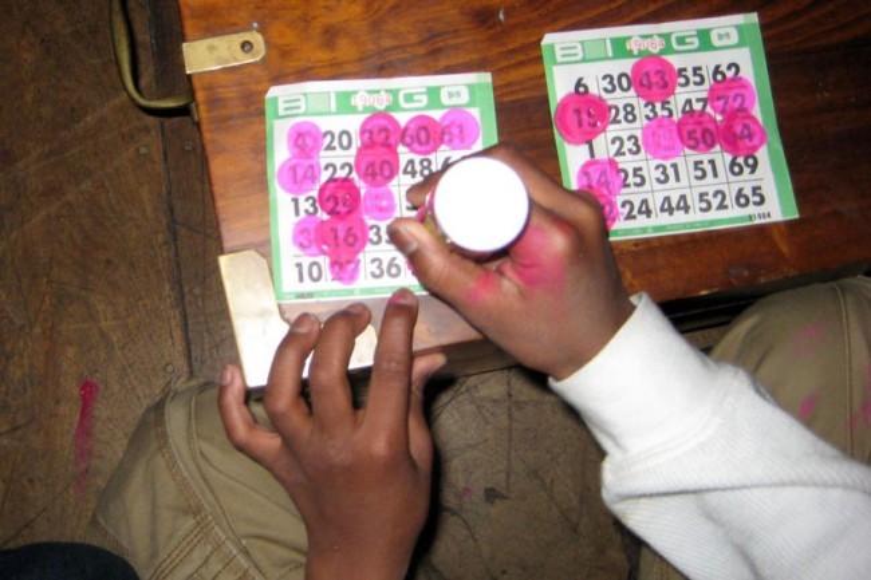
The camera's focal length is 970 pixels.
### What distance separates the brass hinge plate located at x=223, y=51 from the bingo card located at x=670, y=125 (centimetres)? Write numbers in words.
Twenty centimetres.

### Is the camera more than 100 centimetres away from the brass hinge plate located at x=223, y=51? Yes or no?
No.

### Work out how far the bingo card located at x=670, y=125 is from the camera's viewpoint. Give it in centimetres. Write numbers in words.
Forty-four centimetres.

### How far from the camera would you say pixel x=708, y=411 is (centimetres)? Write numbers in words.
Thirty-eight centimetres.

### nearer the camera? pixel x=418, y=239 or pixel x=69, y=294
Pixel x=418, y=239.

### Compute the depth of pixel x=350, y=27 in camera coordinates. Give it in centimetres. Write numbers in words.
Forty-four centimetres.

